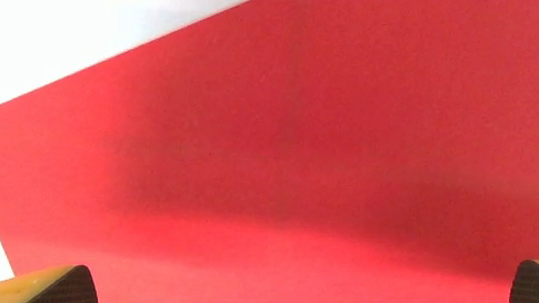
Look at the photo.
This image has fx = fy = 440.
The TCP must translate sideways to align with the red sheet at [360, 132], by 1.5 cm to the right.
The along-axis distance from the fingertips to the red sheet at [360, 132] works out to 3.3 cm.
